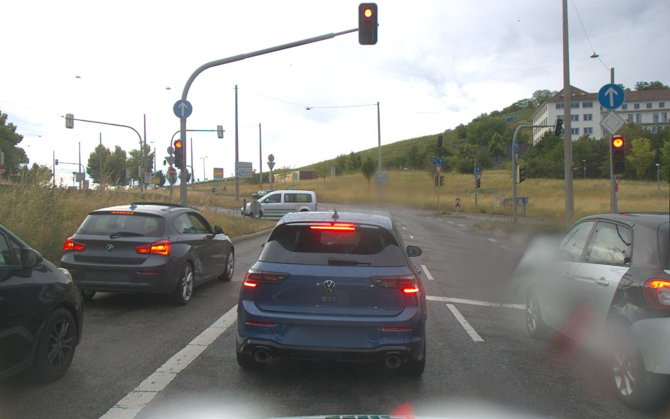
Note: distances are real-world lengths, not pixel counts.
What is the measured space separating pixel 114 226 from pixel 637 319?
6473 mm

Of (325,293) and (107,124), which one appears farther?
(107,124)

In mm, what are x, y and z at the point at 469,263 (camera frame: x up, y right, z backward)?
(-1531, 3613, -15800)

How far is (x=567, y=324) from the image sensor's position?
6056 millimetres

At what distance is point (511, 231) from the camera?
2570 cm

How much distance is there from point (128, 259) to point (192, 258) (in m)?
1.11

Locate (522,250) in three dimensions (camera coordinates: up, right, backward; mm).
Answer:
(-1531, 6525, -20197)

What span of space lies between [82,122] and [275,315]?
4030 cm

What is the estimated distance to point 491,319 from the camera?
8060mm

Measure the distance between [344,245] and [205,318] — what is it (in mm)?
3453

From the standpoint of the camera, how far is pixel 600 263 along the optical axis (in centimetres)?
539

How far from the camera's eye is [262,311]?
4.67 meters

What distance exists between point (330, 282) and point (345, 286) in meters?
0.14

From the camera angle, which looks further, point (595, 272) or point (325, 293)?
point (595, 272)

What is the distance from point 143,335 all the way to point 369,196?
220ft

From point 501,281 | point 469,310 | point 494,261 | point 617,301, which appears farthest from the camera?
point 494,261

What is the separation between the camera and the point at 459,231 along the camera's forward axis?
94.2 feet

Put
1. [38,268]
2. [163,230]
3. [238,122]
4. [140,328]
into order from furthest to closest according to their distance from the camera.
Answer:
[238,122], [163,230], [140,328], [38,268]

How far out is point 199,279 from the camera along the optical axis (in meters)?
9.11

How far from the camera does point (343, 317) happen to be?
4607 mm

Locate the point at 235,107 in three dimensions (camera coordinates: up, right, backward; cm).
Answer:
(968, -1082, -5827)

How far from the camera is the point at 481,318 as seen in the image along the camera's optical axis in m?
8.00
